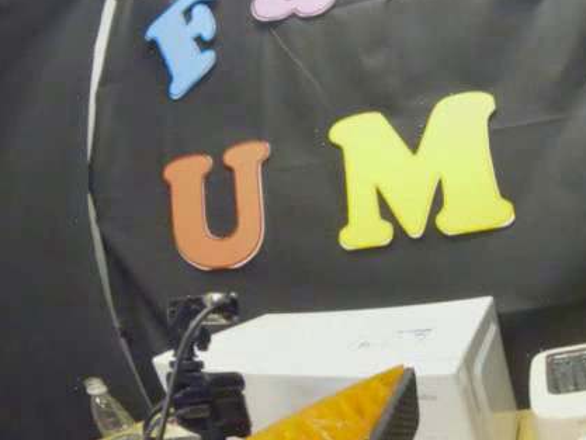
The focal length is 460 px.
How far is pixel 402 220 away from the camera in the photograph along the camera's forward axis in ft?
2.825

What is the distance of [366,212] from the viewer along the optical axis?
90.4 centimetres

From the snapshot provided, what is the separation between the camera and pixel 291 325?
27.96 inches

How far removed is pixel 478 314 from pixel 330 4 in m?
0.848

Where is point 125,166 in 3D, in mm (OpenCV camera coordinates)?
(-475, -146, 1175)

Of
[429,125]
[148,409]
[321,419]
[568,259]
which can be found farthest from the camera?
[148,409]

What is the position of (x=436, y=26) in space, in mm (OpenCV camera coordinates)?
(270, -465, 835)

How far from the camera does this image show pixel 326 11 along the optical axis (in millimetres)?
972

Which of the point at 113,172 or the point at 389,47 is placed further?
the point at 113,172

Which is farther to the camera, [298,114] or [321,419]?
[298,114]

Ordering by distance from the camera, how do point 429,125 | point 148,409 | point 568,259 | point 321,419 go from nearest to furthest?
point 321,419 → point 568,259 → point 429,125 → point 148,409

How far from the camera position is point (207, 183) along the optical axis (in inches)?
42.58

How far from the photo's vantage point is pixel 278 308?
0.990 m

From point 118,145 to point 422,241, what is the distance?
871 mm

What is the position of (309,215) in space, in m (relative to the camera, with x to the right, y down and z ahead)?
(0.036, -0.010, 0.962)

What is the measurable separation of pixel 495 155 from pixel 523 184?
8.5cm

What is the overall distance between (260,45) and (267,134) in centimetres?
25.5

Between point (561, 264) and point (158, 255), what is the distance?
36.64 inches

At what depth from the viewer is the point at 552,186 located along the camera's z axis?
700 mm

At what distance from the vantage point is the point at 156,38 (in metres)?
1.214

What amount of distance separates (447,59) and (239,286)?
2.353ft

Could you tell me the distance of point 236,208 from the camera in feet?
3.455
